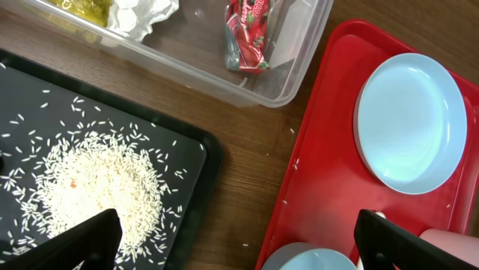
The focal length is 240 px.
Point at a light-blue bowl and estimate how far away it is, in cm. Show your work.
Pixel: (409, 112)
Opposite edges: (410, 53), (410, 193)
Apparent span = 193 - 53 = 140 px
Actual span ≈ 18.8 cm
Distance = focal length · actual span / apparent span = 240 · 18.8 / 140 = 32.2 cm
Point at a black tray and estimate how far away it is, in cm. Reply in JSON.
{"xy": [27, 78], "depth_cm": 21.9}
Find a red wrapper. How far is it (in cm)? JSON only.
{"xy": [247, 11], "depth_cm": 24.9}
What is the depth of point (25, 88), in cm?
21.9
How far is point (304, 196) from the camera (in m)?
0.29
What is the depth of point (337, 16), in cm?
31.3
